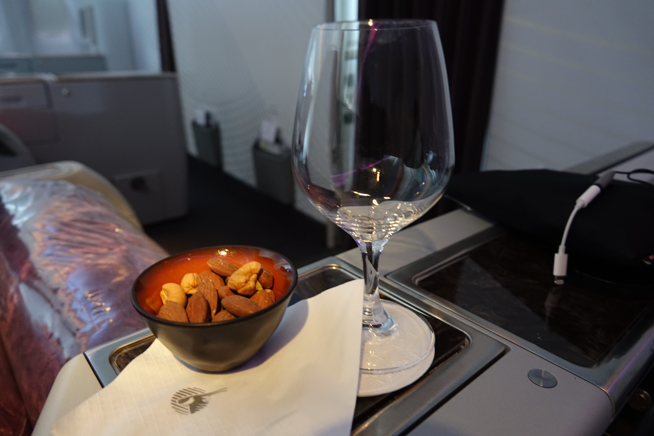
Question: If I drew a straight line from the bowl of nuts @ (215,302) to the wine glass stem @ (373,287), how long would it be, in centimetres?
Answer: 9

Question: Jaw opening for the wine glass @ (376,155), in centimetres?
Answer: 8

Question: I'm trying to figure out if the white cable or the bowl of nuts @ (215,302) is closer to the camera. Which?
Answer: bowl of nuts

Question: The wine glass @ (376,155) length, in centimetres?
Answer: 17

Question: Quick check: width of the bowl of nuts @ (215,302), in centimetres?
Answer: 8

